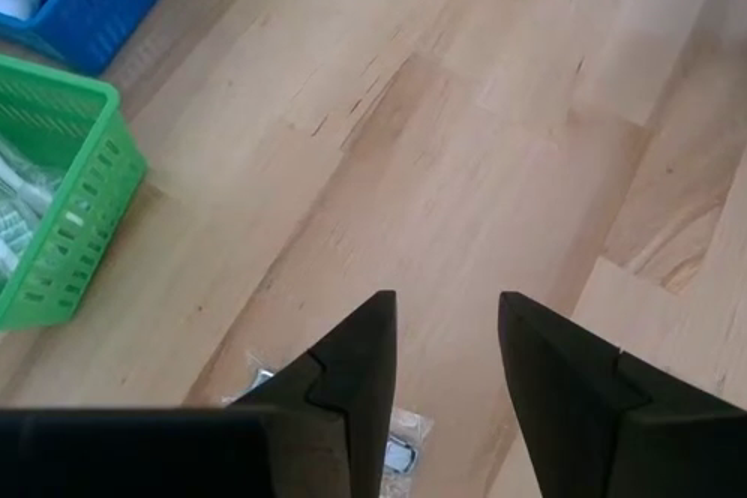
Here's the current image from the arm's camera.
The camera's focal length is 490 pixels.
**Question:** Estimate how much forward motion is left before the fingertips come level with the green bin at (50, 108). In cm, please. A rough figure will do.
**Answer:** Approx. 13 cm

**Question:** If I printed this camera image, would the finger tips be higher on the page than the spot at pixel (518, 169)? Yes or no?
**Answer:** No

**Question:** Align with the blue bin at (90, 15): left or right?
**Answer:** Left

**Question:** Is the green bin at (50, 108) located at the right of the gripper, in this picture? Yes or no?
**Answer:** No

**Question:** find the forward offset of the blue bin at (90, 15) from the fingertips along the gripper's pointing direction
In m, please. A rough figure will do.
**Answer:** Approx. 0.17 m

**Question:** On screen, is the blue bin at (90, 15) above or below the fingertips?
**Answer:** Above

